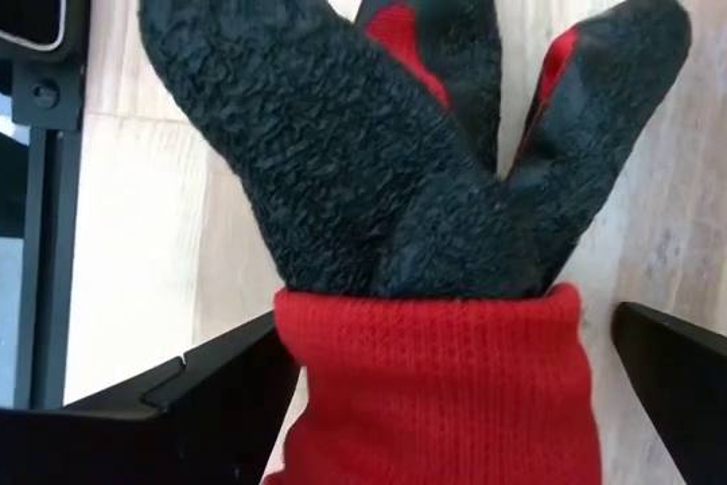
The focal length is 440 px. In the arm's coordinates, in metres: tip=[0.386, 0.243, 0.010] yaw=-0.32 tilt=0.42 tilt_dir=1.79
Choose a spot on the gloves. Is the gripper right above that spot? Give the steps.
Gloves: pixel (428, 256)
Going straight down, the gripper lands at: (459, 321)
Gap right in the image ≈ 0.002 m
Gap up in the image ≈ 0.017 m
Image right, in the arm's axes = (cos(yaw), sin(yaw)) = (cos(-0.32), sin(-0.32)) = (0.949, -0.315)
Image up, in the arm's axes = (-sin(yaw), cos(yaw)) = (0.315, 0.949)
Move = gap right * image right + gap up * image up = 0.002 * (0.949, -0.315) + 0.017 * (0.315, 0.949) = (0.007, 0.016) m
Target = tip + move = (0.386, 0.243) + (0.007, 0.016) = (0.393, 0.259) m
Distance to move = sqrt(0.007^2 + 0.016^2) = 0.017 m
Lined up (within 0.02 m)? 0.017 < 0.02, so yes
